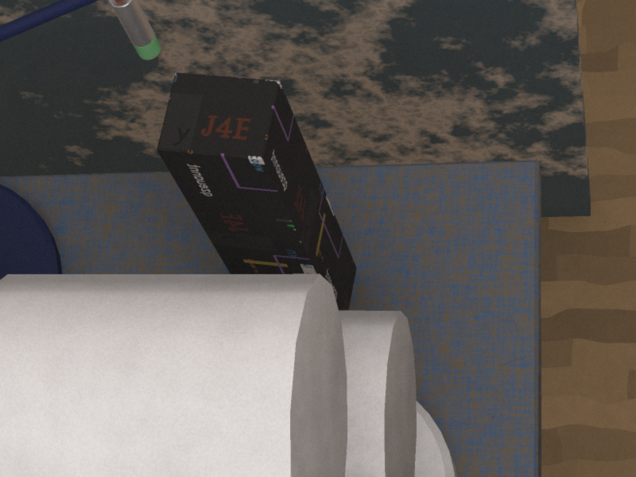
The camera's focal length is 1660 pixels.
> Tell me: point <275, 406> or point <280, 254>, which is nearer the camera? Tell me briefly.
Comparing how far point <275, 406> and point <280, 254> are from the camera, the nearer is point <275, 406>.
> Answer this for the image: point <203, 133> closer to the camera than point <326, 182>? Write 1 for yes and 0 for no.
1
> How far back from the lens is the box at <253, 180>? (Unit: centimeters) Tell me briefly.
The z-distance from the camera to the box at <253, 180> is 70.2 cm.
> Depth of point <308, 155> from the viewer? (Unit: centimeters) Tell me briefly.
Point <308, 155> lies at roughly 75.5 cm from the camera.
> How far away from the viewer does point <44, 364> sit? (Unit: centimeters) Tell me briefly.
Along the camera's viewing axis, point <44, 364> is 49.3 cm out.
> If I'm looking through this camera, how far away is point <339, 205>? (Unit: centimeters) Tell me briefly.
From the viewpoint of this photo, point <339, 205> is 89.6 cm away.
> I want to know how far point <203, 133> is from the box at <253, 180>. (Unit: centimeters) Tell me briefly.
Straight-line distance, point <203, 133> to the box at <253, 180>: 3.0 cm.
